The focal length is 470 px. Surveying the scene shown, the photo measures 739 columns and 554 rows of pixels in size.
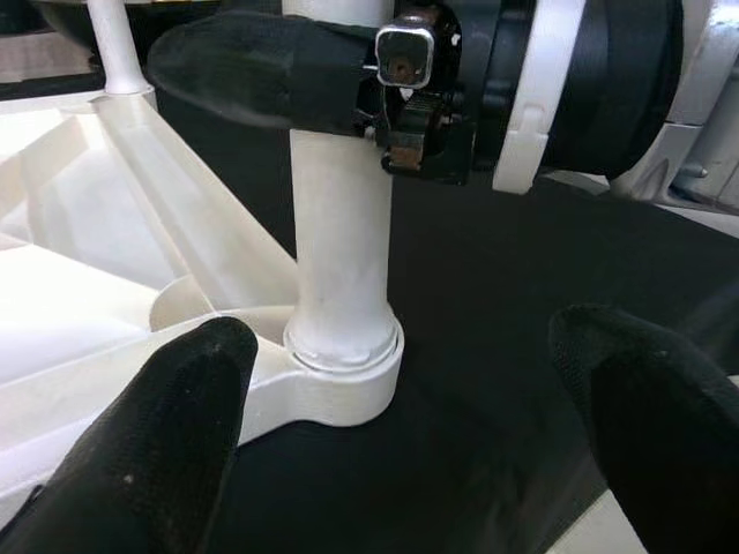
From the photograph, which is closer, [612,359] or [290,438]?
[612,359]

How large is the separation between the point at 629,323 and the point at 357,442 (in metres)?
0.163

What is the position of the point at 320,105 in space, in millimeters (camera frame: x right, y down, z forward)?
(-14, -45, 122)

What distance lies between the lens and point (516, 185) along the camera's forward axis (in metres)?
0.118

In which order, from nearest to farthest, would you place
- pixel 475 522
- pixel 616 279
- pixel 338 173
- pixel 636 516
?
pixel 636 516 < pixel 338 173 < pixel 475 522 < pixel 616 279

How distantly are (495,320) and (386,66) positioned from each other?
0.713ft

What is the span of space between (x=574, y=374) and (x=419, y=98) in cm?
7.2

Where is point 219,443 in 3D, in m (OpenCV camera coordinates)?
(-0.026, 0.027, 0.078)

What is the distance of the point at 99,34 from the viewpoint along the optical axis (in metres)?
0.447

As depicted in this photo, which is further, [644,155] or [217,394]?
[644,155]

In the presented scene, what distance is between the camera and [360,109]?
0.121 metres

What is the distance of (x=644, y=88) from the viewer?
101 mm

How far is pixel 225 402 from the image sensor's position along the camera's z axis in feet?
0.269

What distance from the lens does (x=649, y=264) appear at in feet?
1.241

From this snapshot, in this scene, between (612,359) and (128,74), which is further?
(128,74)

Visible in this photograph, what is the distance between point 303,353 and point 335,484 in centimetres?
5.8

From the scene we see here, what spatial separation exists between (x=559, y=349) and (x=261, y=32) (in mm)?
105

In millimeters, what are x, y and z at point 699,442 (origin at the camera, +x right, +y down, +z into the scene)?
(44, 22, 64)

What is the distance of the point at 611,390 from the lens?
0.263ft

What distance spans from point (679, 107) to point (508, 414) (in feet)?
0.579

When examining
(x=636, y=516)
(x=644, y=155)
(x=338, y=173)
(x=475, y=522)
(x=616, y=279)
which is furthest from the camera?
(x=616, y=279)

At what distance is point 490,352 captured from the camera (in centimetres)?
27.5

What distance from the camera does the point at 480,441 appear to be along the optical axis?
231 mm
